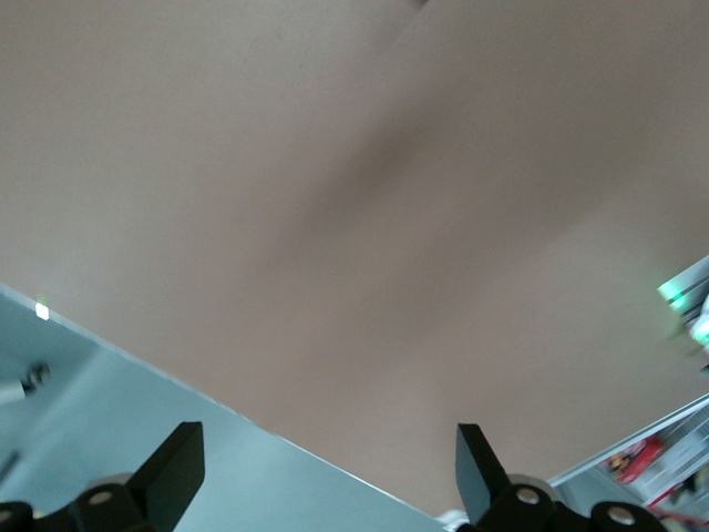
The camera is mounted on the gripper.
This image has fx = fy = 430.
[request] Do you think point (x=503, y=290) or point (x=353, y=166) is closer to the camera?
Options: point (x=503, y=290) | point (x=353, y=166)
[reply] point (x=353, y=166)
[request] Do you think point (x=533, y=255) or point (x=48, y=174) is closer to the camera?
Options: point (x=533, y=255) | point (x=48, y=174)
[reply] point (x=48, y=174)
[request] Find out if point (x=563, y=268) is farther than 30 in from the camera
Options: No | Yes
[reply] No
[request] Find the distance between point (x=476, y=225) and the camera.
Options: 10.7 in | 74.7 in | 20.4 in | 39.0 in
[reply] 20.4 in
